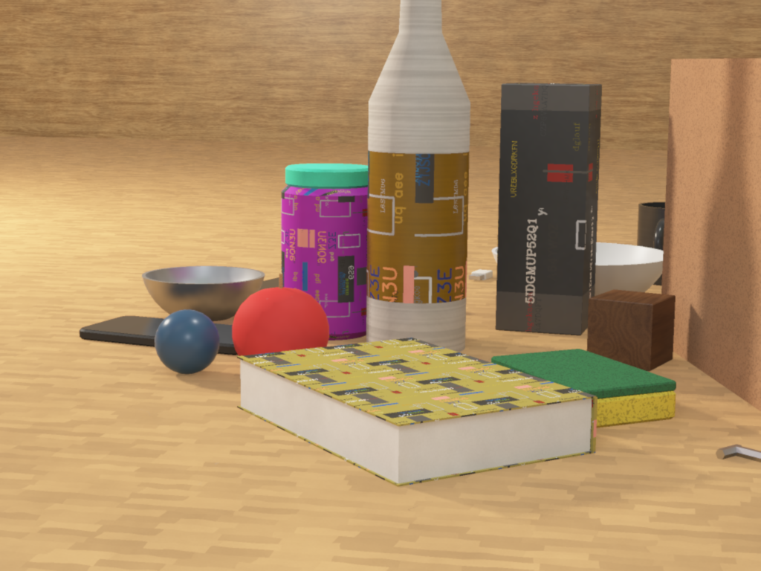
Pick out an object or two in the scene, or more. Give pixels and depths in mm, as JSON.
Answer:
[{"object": "ball", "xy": [186, 341], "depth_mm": 945}, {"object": "cube", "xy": [632, 327], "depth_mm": 995}]

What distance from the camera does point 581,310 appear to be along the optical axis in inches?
44.02

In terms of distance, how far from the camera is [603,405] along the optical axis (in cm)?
83.3

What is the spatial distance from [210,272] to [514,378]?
47.5 centimetres

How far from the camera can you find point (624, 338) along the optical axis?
1.00 metres

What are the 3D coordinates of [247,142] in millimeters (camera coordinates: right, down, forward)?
(-361, -389, 3799)

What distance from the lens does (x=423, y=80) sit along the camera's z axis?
1.01m

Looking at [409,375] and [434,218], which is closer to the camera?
[409,375]

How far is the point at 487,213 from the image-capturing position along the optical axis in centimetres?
204.9

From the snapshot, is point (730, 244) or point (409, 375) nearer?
point (409, 375)

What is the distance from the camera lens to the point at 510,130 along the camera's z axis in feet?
3.65

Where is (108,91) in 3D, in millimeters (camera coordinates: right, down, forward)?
(-760, -543, 3900)

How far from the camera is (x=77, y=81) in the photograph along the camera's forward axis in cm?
391.2

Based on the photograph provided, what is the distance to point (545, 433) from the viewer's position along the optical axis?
0.76 meters

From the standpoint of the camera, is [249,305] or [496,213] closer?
[249,305]

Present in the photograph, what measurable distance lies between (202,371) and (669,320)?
339mm

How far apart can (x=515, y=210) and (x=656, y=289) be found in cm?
29.4

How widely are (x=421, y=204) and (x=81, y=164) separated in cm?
201.5
